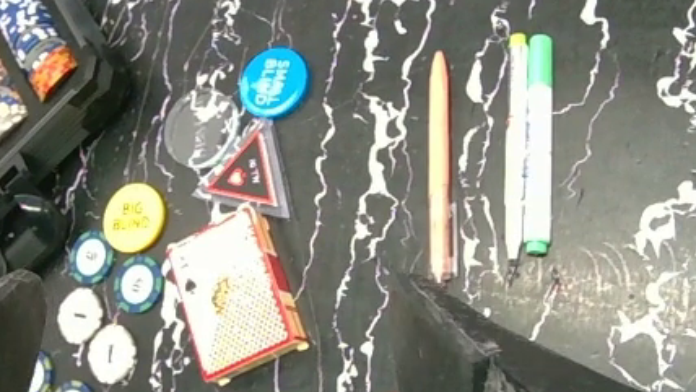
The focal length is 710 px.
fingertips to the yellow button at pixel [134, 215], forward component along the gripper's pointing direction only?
About 24 cm, forward only.
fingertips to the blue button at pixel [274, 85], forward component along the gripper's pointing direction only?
About 28 cm, forward only.
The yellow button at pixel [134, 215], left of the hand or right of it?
Left!
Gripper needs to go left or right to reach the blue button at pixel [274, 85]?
I'm going with right.
